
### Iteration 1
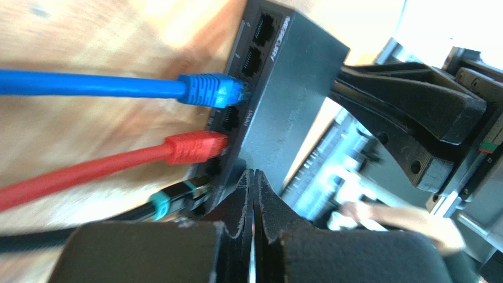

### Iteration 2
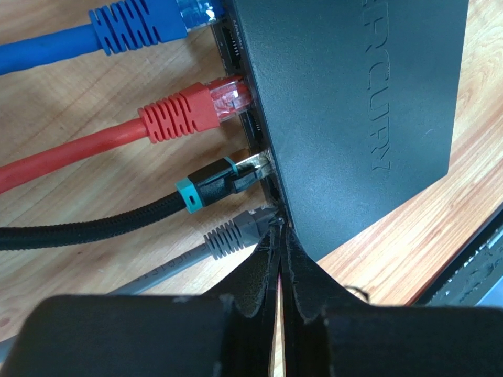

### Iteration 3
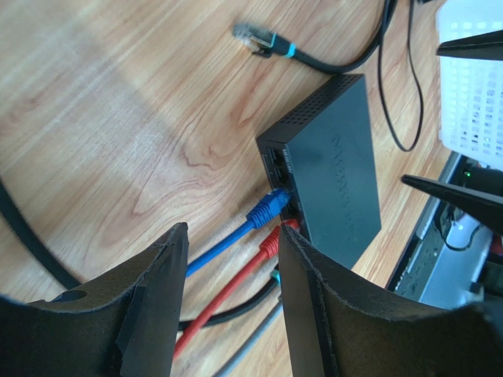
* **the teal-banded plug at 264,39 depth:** 20.2 cm.
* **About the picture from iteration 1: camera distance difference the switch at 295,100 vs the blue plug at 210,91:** 4.6 cm.
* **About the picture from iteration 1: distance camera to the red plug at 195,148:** 11.2 cm.
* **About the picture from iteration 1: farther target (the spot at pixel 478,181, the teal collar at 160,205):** The spot at pixel 478,181.
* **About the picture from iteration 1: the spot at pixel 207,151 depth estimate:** 11.7 cm.
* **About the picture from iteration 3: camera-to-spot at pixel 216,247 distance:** 20.4 cm.
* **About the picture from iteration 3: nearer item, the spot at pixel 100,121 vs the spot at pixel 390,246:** The spot at pixel 100,121.
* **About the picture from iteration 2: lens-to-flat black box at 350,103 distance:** 12.5 cm.
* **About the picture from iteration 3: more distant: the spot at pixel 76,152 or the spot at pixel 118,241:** The spot at pixel 118,241.
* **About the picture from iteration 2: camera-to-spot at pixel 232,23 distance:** 9.8 cm.
